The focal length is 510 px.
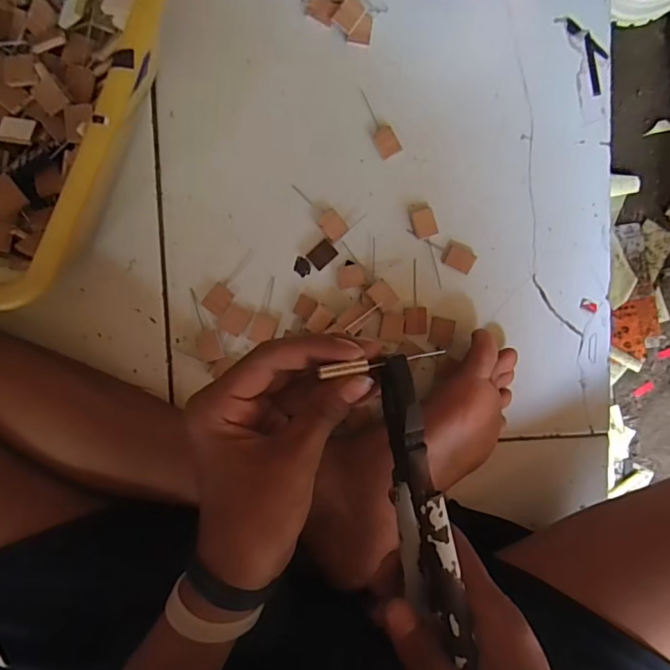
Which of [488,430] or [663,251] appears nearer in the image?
[488,430]

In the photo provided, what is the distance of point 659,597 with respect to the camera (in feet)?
1.157

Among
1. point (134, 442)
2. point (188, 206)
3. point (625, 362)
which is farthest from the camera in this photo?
point (625, 362)

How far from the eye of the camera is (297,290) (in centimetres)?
44.3

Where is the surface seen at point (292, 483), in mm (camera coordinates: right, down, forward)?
(-21, 73, 246)

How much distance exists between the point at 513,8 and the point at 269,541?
47.5cm

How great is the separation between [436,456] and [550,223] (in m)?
0.232

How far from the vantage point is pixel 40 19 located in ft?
1.224

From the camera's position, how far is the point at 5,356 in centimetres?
37.8

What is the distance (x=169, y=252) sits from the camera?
1.421 feet

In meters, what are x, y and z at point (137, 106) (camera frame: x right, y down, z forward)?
(-0.161, -0.187, 0.424)

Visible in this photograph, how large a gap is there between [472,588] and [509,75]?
418mm

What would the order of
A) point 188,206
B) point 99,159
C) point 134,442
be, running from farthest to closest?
1. point 188,206
2. point 134,442
3. point 99,159

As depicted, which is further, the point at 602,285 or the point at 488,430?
the point at 602,285

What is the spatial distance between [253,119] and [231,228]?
9.4 cm

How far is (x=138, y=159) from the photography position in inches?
16.85

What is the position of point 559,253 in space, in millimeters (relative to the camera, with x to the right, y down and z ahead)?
(202, -73, 459)

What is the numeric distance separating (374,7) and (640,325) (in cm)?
43.3

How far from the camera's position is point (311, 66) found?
1.439 feet

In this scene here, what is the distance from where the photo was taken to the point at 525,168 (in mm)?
457

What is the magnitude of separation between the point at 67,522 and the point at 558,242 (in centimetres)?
45.8

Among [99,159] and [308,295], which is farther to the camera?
[308,295]

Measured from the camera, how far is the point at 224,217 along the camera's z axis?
1.430 feet
